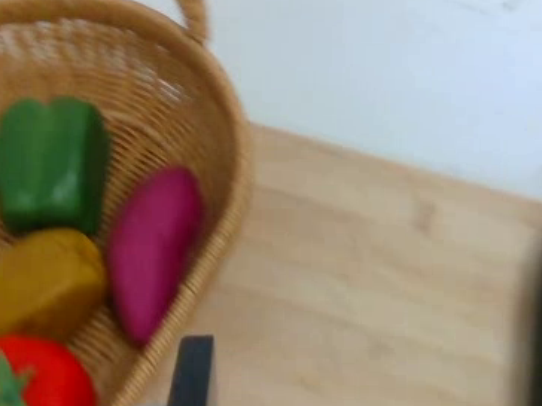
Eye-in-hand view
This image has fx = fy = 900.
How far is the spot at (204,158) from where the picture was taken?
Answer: 59.3 centimeters
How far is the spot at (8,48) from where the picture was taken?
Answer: 61.5 centimeters
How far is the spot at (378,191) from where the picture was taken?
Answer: 59.7 centimeters
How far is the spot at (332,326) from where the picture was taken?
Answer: 55.1 centimeters
